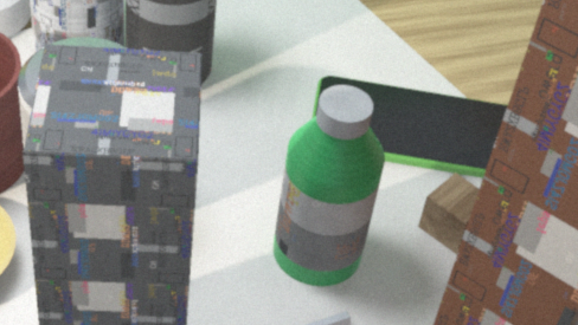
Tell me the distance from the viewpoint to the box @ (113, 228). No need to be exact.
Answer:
0.46 m
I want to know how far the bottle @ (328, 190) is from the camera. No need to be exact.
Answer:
0.60 m
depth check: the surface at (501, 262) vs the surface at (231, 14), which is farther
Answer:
the surface at (231, 14)
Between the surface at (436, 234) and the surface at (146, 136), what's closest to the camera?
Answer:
the surface at (146, 136)
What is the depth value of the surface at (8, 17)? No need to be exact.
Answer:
0.78 m
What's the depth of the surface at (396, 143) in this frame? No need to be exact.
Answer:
0.75 m
